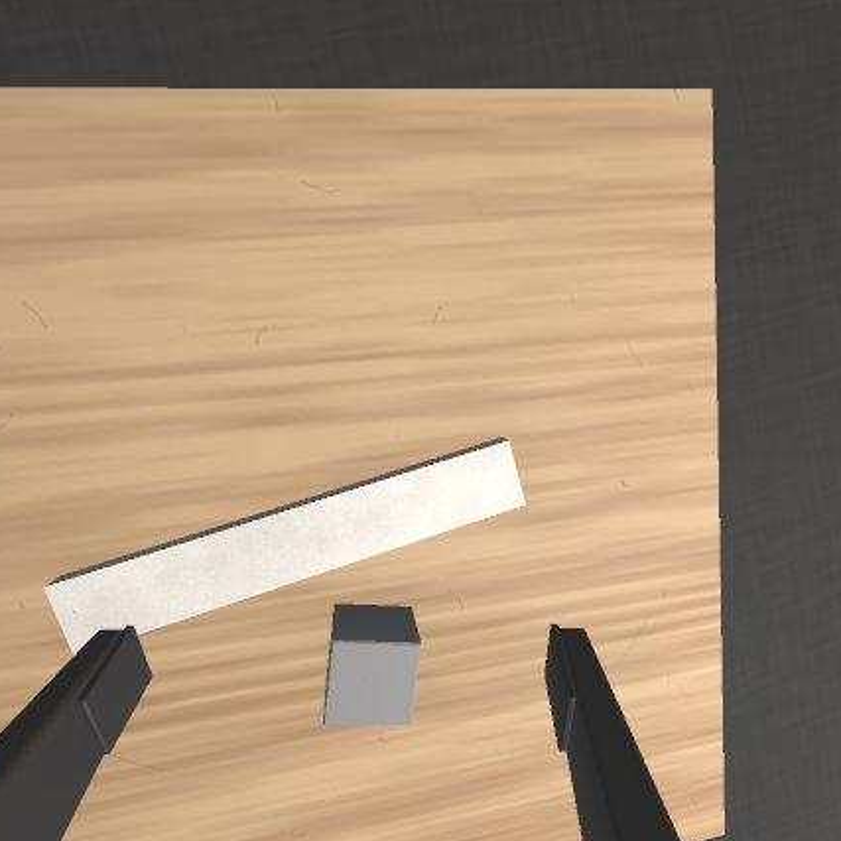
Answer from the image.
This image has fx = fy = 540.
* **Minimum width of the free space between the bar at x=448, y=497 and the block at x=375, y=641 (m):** 0.015
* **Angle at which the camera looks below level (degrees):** 81
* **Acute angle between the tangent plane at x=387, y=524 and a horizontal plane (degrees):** 0
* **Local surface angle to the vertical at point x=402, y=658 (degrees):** 90
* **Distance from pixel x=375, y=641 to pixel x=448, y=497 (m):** 0.052
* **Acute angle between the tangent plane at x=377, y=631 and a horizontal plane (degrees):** 90
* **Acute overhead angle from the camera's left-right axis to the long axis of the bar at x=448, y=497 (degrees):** 16
